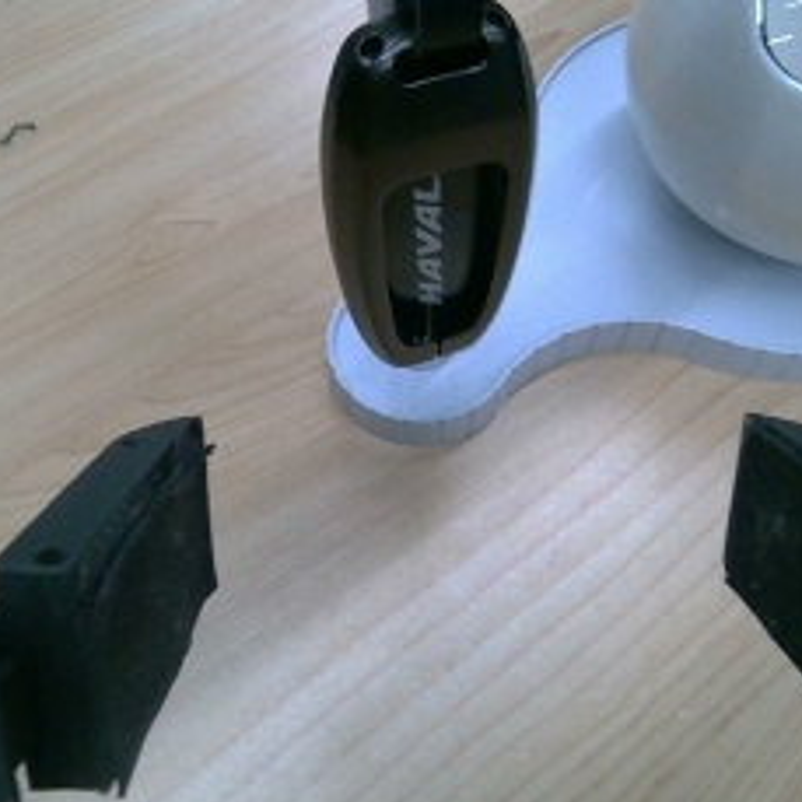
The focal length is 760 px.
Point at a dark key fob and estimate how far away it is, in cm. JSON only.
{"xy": [432, 110], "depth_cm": 12.9}
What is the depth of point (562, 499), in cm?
22.3
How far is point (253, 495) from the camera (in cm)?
22.6
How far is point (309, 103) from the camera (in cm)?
30.2
